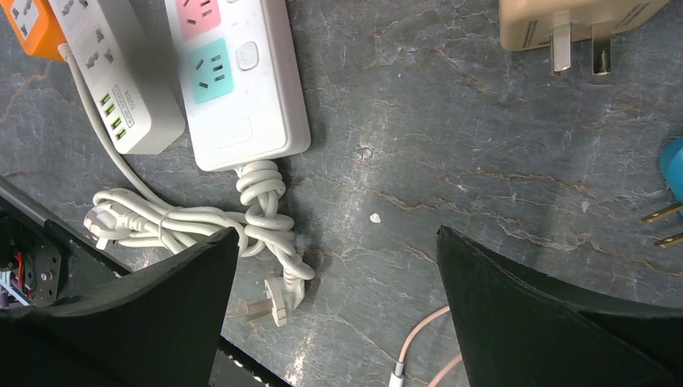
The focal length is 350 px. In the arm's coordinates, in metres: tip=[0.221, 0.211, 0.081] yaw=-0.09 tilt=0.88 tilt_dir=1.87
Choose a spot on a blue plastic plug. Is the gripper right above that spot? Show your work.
Blue plastic plug: at (672, 155)
Spot straight below the gripper: (387, 212)
Gap right in the image ≈ 0.130 m
Gap up in the image ≈ 0.035 m
Image right, in the arm's axes = (cos(yaw), sin(yaw)) = (cos(-0.09), sin(-0.09)) = (0.996, -0.090)
Image up, in the arm's axes = (-sin(yaw), cos(yaw)) = (0.090, 0.996)
Move = gap right × image right + gap up × image up = 0.130 × (0.996, -0.090) + 0.035 × (0.090, 0.996) = (0.133, 0.023) m
Goal = tip + move = (0.221, 0.211) + (0.133, 0.023) = (0.354, 0.234) m
Distance to move = √(0.133² + 0.023²) = 0.135 m
Lined up (within 0.02 m)? 0.135 ≥ 0.02, so no
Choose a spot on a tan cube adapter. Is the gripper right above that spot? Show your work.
Tan cube adapter: at (541, 23)
Spot straight below the gripper: (387, 212)
Gap right in the image ≈ 0.076 m
Gap up in the image ≈ 0.085 m
Image right, in the arm's axes = (cos(yaw), sin(yaw)) = (cos(-0.09), sin(-0.09)) = (0.996, -0.090)
Image up, in the arm's axes = (-sin(yaw), cos(yaw)) = (0.090, 0.996)
Move = gap right × image right + gap up × image up = 0.076 × (0.996, -0.090) + 0.085 × (0.090, 0.996) = (0.083, 0.078) m
Goal = tip + move = (0.221, 0.211) + (0.083, 0.078) = (0.304, 0.289) m
Distance to move = √(0.083² + 0.078²) = 0.114 m
Lined up (within 0.02 m)? 0.114 ≥ 0.02, so no
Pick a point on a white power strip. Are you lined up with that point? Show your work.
White power strip: at (138, 109)
Spot straight below the gripper: (387, 212)
Gap right in the image ≈ -0.178 m
Gap up in the image ≈ 0.070 m
Image right, in the arm's axes = (cos(yaw), sin(yaw)) = (cos(-0.09), sin(-0.09)) = (0.996, -0.090)
Image up, in the arm's axes = (-sin(yaw), cos(yaw)) = (0.090, 0.996)
Move = gap right × image right + gap up × image up = -0.178 × (0.996, -0.090) + 0.070 × (0.090, 0.996) = (-0.171, 0.086) m
Goal = tip + move = (0.221, 0.211) + (-0.171, 0.086) = (0.050, 0.297) m
Distance to move = √((-0.171)² + 0.086²) = 0.191 m
Lined up (within 0.02 m)? 0.191 ≥ 0.02, so no
